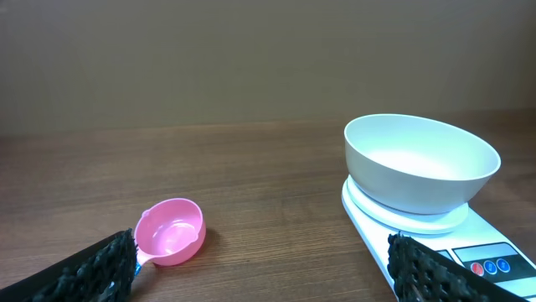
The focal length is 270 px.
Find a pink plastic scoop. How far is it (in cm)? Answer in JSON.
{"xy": [170, 231], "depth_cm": 31.8}
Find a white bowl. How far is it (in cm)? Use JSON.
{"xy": [421, 164], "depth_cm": 38.3}
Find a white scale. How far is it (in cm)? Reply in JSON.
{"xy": [455, 231], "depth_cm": 30.3}
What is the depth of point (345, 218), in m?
0.355
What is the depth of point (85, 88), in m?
0.535
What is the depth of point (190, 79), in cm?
55.9
